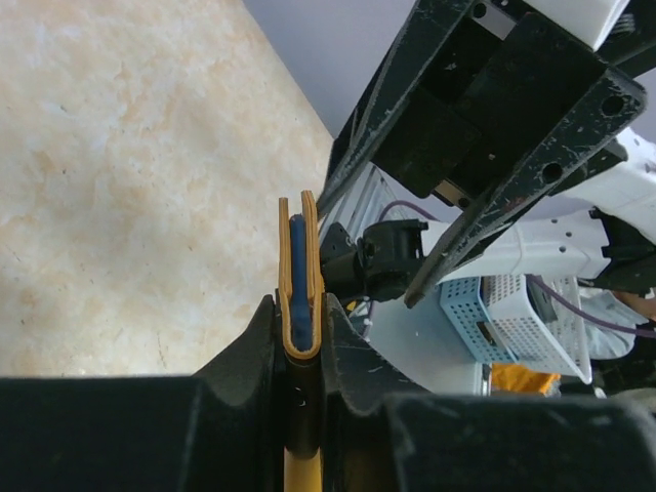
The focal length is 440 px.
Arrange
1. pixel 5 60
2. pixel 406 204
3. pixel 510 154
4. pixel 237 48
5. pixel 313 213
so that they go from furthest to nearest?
pixel 406 204 → pixel 237 48 → pixel 5 60 → pixel 510 154 → pixel 313 213

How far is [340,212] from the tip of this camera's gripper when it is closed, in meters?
0.56

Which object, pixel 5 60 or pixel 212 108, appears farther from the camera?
pixel 212 108

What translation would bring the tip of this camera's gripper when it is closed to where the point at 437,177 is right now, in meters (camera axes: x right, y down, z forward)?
(0.067, -0.056, 0.091)

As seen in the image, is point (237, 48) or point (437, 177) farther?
point (237, 48)

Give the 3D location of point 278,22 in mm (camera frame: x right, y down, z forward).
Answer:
(-78, -350, 685)

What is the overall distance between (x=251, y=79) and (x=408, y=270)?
34.1 centimetres

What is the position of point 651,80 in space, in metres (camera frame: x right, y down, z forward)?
(0.439, -0.225, 0.623)

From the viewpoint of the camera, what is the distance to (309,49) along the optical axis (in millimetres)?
710

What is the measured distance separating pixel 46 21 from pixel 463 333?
2.770 feet

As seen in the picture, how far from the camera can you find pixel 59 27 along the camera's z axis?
39.0 cm

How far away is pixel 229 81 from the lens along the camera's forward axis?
22.28 inches

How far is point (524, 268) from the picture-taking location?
1.670 ft

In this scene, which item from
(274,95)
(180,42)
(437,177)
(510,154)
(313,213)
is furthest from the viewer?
(274,95)

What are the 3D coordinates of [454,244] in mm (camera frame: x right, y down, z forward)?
(53, -1, 190)

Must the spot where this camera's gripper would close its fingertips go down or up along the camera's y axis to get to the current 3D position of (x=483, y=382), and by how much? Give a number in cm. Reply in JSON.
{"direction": "down", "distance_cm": 27.2}

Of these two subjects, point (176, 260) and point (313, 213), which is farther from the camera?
point (176, 260)

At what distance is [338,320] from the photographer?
115 millimetres

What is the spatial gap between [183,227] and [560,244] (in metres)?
0.40

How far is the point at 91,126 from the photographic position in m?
0.39

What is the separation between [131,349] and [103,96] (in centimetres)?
23.9

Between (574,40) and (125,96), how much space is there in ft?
1.29

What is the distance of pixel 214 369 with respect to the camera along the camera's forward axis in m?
0.08

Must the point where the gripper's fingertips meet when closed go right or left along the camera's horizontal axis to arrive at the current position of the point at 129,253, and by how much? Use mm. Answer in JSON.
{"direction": "left", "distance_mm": 170}

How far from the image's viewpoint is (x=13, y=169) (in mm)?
326

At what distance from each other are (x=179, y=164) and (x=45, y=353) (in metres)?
0.23

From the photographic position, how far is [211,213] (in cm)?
48.2
